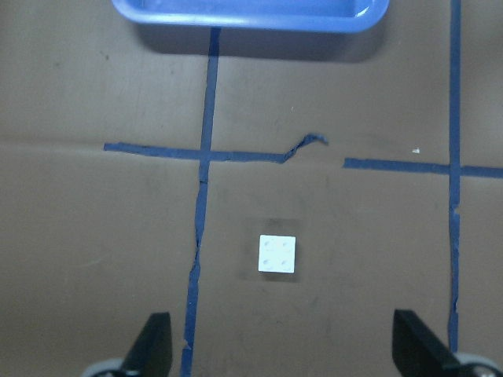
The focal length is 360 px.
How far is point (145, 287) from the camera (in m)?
0.345
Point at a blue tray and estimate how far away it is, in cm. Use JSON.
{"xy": [325, 16], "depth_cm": 36.9}
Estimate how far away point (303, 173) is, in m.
0.353
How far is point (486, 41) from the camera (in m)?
0.360
